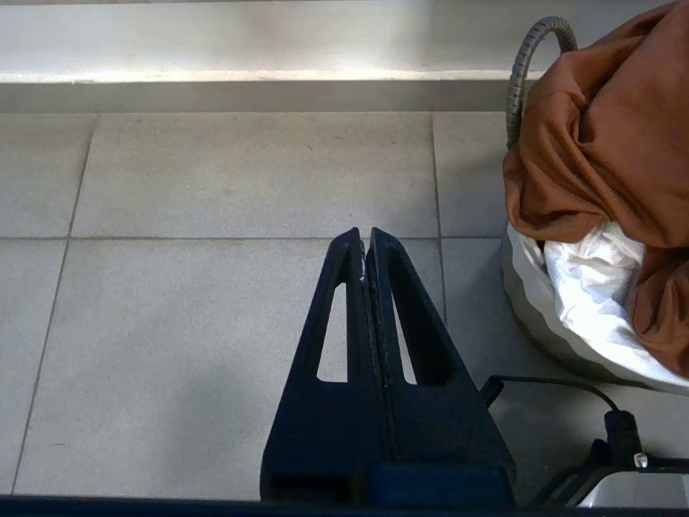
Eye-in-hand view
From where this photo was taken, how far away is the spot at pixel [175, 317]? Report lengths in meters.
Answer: Approximately 0.693 m.
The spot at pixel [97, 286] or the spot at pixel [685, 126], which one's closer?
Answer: The spot at pixel [685, 126].
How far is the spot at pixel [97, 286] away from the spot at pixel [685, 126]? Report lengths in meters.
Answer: Approximately 0.736 m.
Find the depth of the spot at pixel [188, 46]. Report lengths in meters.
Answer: Approximately 0.694 m.
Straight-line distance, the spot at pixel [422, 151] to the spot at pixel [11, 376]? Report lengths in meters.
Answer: Approximately 0.729 m.
